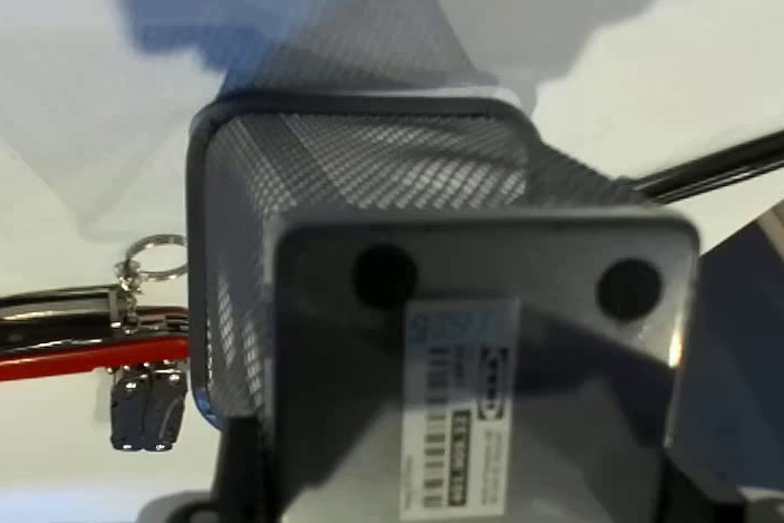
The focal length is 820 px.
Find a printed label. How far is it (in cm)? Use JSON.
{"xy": [462, 331], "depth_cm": 12.7}
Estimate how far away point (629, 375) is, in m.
0.133
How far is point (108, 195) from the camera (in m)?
0.244
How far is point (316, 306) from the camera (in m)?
0.123
